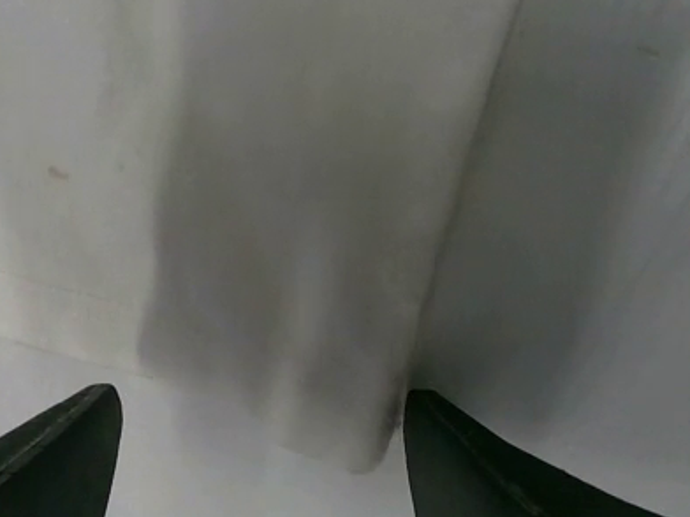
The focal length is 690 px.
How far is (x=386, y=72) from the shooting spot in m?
0.112

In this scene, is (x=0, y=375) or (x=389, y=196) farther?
(x=0, y=375)

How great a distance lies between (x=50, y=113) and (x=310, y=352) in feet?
0.229

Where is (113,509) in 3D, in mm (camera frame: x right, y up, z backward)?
(-69, -74, -193)

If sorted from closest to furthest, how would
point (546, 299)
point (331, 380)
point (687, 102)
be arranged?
1. point (687, 102)
2. point (546, 299)
3. point (331, 380)

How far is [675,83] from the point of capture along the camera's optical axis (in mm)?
105

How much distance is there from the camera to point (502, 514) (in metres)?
0.084

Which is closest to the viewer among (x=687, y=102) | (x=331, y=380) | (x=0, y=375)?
(x=687, y=102)

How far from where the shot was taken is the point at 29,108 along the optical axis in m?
0.128

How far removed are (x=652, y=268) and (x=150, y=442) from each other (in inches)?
4.89

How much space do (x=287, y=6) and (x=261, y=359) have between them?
0.242ft

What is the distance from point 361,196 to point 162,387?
7.3cm

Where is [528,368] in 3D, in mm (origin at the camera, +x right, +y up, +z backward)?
(36, -22, -136)

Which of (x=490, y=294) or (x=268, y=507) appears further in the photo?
(x=268, y=507)

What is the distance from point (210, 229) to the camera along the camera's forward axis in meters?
0.134

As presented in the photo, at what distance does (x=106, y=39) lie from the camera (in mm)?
118

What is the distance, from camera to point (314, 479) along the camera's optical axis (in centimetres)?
16.7

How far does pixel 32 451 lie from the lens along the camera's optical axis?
0.098 metres

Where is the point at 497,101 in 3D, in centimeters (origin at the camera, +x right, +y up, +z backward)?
(2.3, 2.4, -11.1)

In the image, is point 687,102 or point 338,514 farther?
point 338,514

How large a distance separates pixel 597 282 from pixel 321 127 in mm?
55

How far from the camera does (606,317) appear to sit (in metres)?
0.127

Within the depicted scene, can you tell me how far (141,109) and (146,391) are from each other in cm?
7.2
